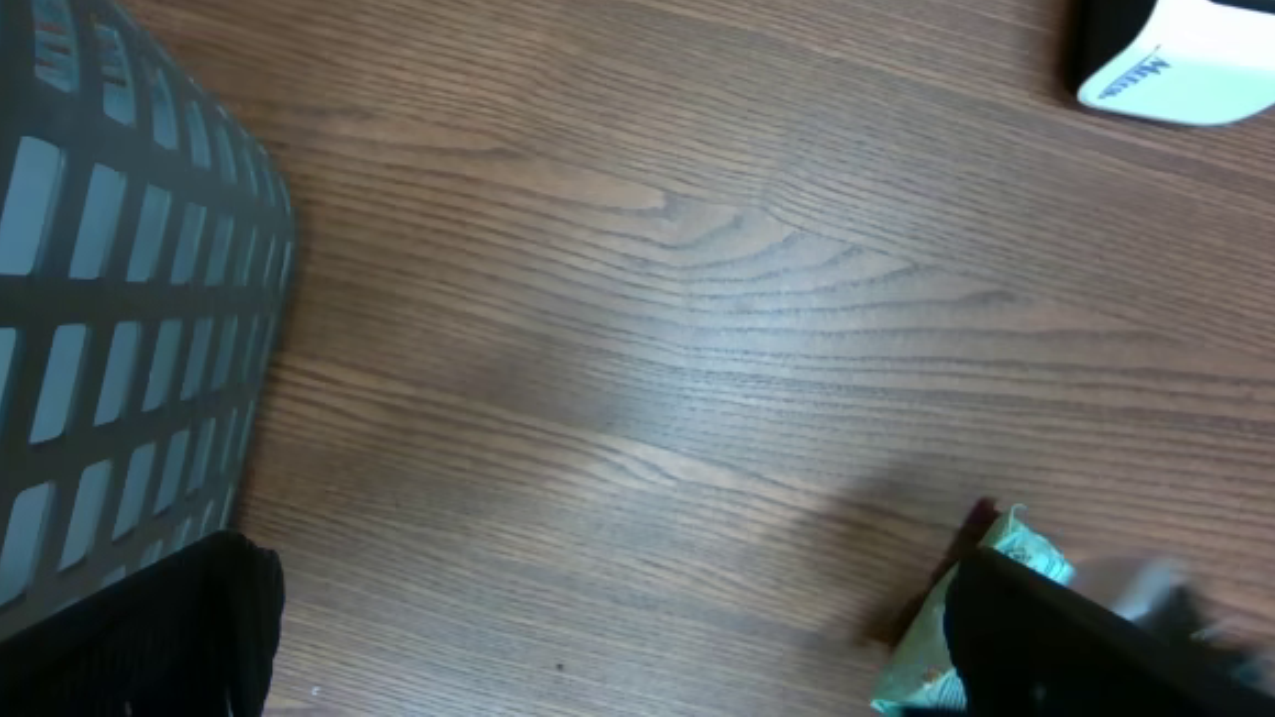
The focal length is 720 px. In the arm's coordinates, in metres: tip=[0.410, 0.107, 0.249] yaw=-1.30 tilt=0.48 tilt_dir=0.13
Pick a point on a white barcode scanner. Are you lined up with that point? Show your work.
White barcode scanner: at (1194, 45)
Going straight down, the gripper lands at: (567, 403)
Error right in the image ≈ 0.267 m
Error up in the image ≈ 0.162 m
Image right, in the arm's axes = (cos(yaw), sin(yaw)) = (cos(-1.30), sin(-1.30)) = (0.267, -0.964)
Image up, in the arm's axes = (-sin(yaw), cos(yaw)) = (0.964, 0.267)
Move = error right · image right + error up · image up = 0.267 · (0.267, -0.964) + 0.162 · (0.964, 0.267) = (0.227, -0.214) m
Target = tip + move = (0.410, 0.107) + (0.227, -0.214) = (0.637, -0.107) m
Length of the move = √(0.227² + (-0.214)²) = 0.312 m
Lined up (within 0.02 m)? 0.312 ≥ 0.02, so no
